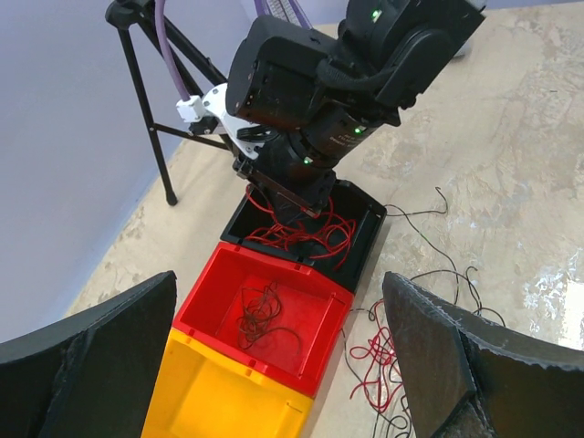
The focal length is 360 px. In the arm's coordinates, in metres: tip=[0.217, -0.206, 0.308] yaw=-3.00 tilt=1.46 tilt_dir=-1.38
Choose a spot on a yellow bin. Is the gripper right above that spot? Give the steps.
Yellow bin: at (207, 396)
Spot straight below the gripper: (389, 393)
Gap right in the picture: about -0.222 m
Gap up in the picture: about 0.009 m
Picture right, in the arm's axes = (cos(yaw), sin(yaw)) = (cos(-3.00), sin(-3.00)) = (-0.990, -0.141)
Picture up, in the arm's axes = (-sin(yaw), cos(yaw)) = (0.141, -0.990)
Move = gap right * picture right + gap up * picture up = -0.222 * (-0.990, -0.141) + 0.009 * (0.141, -0.990) = (0.221, 0.022) m
New position = tip + move = (0.217, -0.206) + (0.221, 0.022) = (0.438, -0.184) m
Length of the move = sqrt(0.221^2 + 0.022^2) = 0.222 m
Lined up (within 0.02 m)? 0.222 >= 0.02, so no
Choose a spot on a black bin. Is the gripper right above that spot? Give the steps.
Black bin: at (353, 204)
Spot straight below the gripper: (389, 393)
Gap right in the picture: about -0.006 m
Gap up in the picture: about 0.217 m
Picture right, in the arm's axes = (cos(yaw), sin(yaw)) = (cos(-3.00), sin(-3.00)) = (-0.990, -0.141)
Picture up, in the arm's axes = (-sin(yaw), cos(yaw)) = (0.141, -0.990)
Move = gap right * picture right + gap up * picture up = -0.006 * (-0.990, -0.141) + 0.217 * (0.141, -0.990) = (0.037, -0.214) m
New position = tip + move = (0.217, -0.206) + (0.037, -0.214) = (0.254, -0.420) m
Length of the move = sqrt(0.037^2 + (-0.214)^2) = 0.217 m
Lined up (within 0.02 m)? 0.217 >= 0.02, so no
